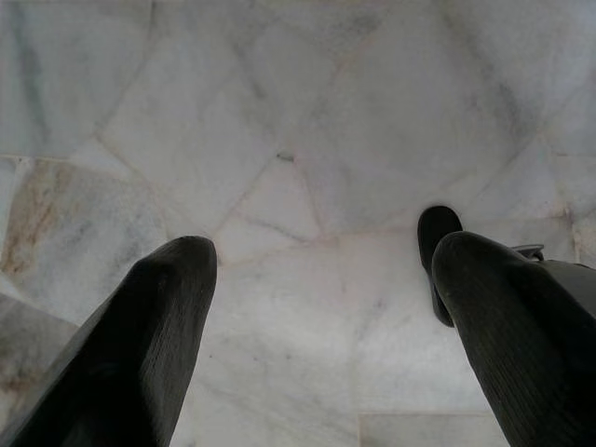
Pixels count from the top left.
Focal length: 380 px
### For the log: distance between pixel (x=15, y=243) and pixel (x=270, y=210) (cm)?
roughly 59.6 cm

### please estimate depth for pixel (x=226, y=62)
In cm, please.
roughly 69.9 cm

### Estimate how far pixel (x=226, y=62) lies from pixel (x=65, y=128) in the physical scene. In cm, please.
roughly 38.7 cm

